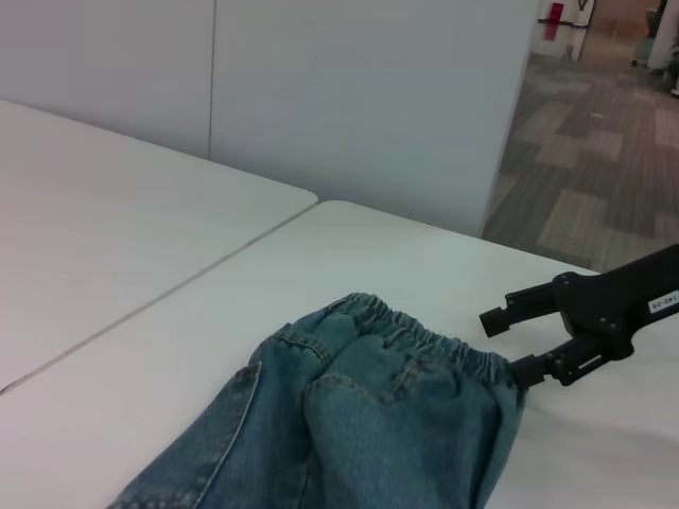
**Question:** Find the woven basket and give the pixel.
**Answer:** Can't see any woven basket.

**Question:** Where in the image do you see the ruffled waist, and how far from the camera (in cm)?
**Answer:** column 423, row 338, 47 centimeters

